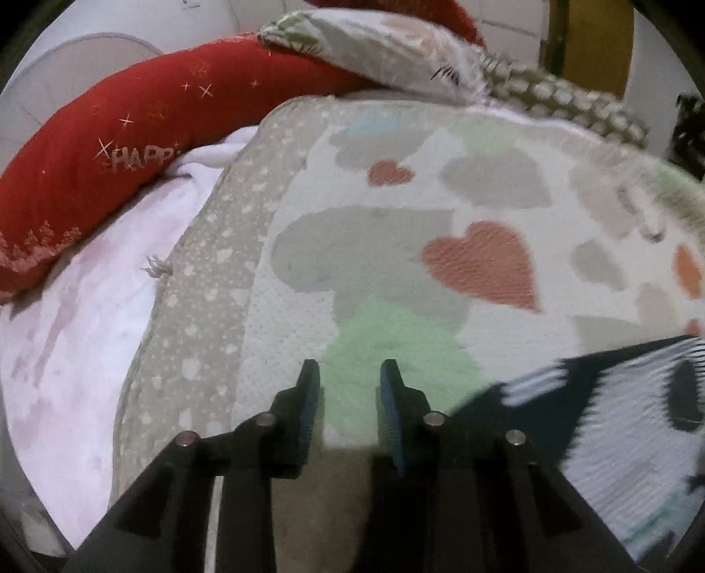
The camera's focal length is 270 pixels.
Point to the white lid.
White lid not found
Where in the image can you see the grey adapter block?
Not in frame
